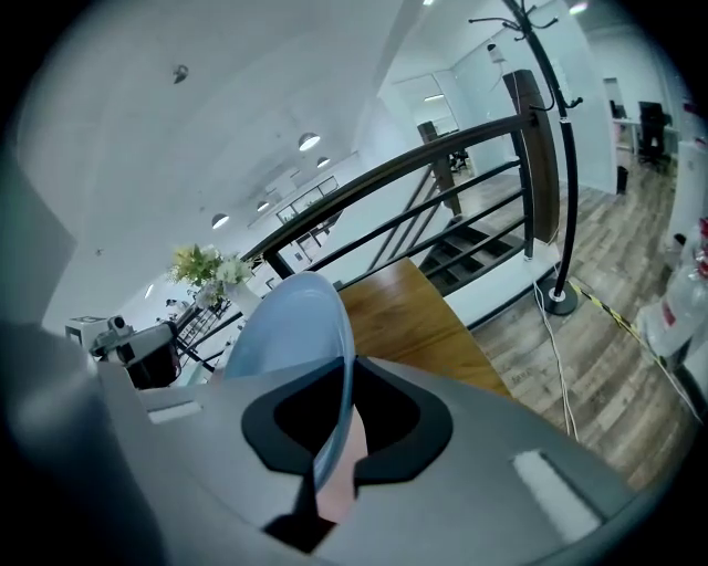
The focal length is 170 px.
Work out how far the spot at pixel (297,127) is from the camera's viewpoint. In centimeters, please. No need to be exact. 352 cm.
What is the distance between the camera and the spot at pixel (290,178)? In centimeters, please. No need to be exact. 537 cm.
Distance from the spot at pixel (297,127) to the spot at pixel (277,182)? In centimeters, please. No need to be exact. 223 cm.
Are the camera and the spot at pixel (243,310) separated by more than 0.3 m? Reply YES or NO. YES.
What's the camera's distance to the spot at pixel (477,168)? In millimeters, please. 2514 mm.
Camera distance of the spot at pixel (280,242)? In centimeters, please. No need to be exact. 68 cm.
